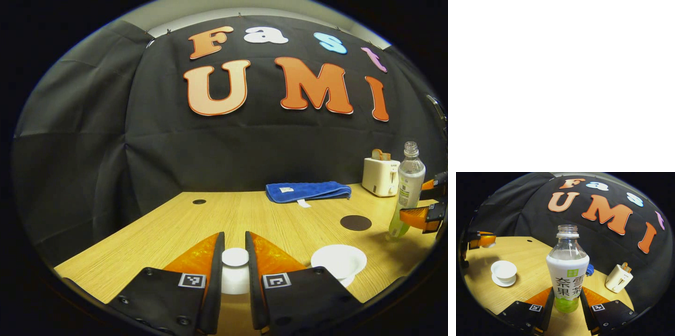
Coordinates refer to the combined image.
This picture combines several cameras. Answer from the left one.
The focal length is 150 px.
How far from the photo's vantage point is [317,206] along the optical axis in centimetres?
41.9

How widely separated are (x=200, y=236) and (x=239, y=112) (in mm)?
543

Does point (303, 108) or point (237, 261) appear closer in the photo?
point (237, 261)

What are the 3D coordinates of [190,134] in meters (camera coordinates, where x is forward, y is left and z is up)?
(0.651, 0.152, 0.174)

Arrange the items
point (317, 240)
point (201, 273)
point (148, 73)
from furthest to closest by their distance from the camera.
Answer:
1. point (148, 73)
2. point (317, 240)
3. point (201, 273)

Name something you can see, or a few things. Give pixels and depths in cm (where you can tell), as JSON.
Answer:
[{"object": "white porcelain lid", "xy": [235, 258], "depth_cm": 9.5}, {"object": "folded blue towel", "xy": [308, 191], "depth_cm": 51.2}, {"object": "dark round coaster", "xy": [356, 223]}]

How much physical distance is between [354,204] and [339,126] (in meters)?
0.371

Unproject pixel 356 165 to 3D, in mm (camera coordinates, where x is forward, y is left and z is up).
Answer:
(509, -634, 19)

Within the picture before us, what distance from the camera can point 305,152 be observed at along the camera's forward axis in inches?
21.94

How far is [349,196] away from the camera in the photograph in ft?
1.347

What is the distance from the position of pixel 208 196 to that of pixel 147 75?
0.796 m

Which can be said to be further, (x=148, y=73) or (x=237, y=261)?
(x=148, y=73)

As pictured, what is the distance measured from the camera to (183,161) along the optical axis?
0.686 m

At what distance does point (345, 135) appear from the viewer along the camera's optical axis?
1.580 feet

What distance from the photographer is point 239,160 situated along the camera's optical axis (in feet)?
2.119

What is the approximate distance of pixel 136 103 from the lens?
0.597m

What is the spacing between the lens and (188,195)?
0.687 m

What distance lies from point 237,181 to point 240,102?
1.327 feet
